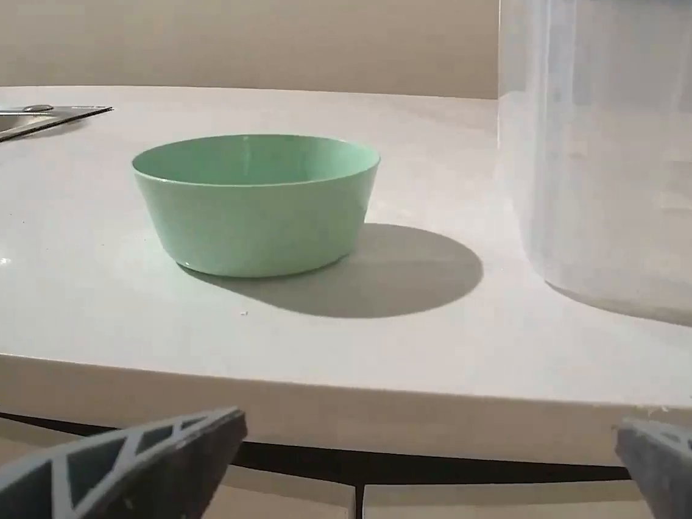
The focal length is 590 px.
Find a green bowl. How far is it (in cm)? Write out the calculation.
Position in the image: (254, 205)
Edge pixels: (147, 205), (367, 205)
Apparent size = 367 - 147 = 220 px
True size ≈ 9.7 cm
Depth = focal length * true size / apparent size = 590 * 9.7 / 220 = 26.0 cm
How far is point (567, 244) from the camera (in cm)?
25.0
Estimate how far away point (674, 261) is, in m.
0.241
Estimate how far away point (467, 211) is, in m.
0.381
